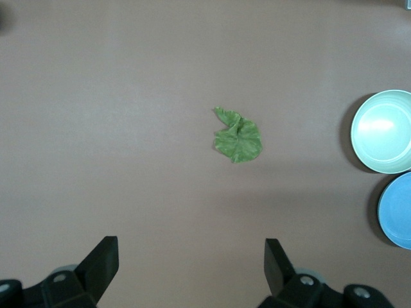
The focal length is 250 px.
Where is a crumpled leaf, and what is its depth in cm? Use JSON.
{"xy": [237, 136], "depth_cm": 59.4}
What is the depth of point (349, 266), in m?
0.629
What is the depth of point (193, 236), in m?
0.616
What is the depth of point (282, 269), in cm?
11.5
